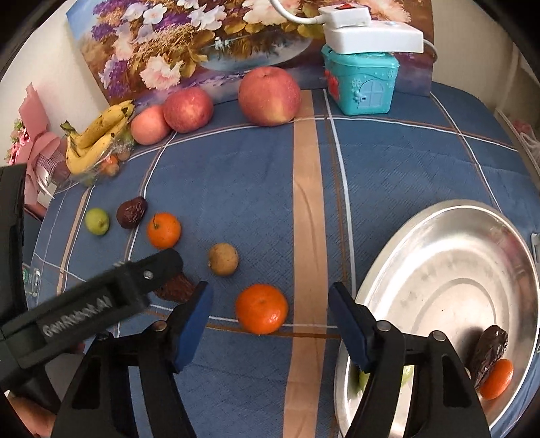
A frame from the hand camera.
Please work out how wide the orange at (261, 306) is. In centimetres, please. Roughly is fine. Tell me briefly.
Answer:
To fit around the orange at (261, 306), the fingers should spread 4cm.
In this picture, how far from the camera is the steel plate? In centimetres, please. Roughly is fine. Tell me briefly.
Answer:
The depth of the steel plate is 13cm.
